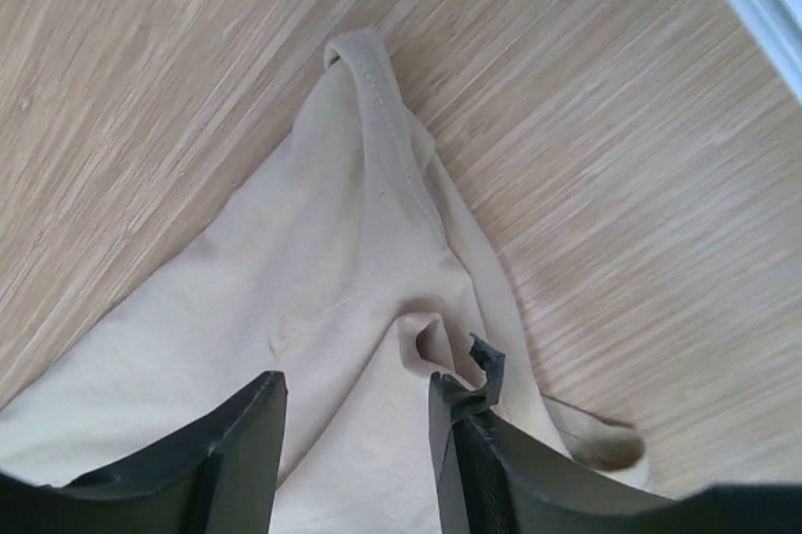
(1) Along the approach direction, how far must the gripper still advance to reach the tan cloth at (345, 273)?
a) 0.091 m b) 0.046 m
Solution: a)
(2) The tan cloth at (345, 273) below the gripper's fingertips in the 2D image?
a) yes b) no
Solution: b)
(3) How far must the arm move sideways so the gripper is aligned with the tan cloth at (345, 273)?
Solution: left 0.006 m
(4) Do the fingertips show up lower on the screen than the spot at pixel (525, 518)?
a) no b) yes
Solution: a)
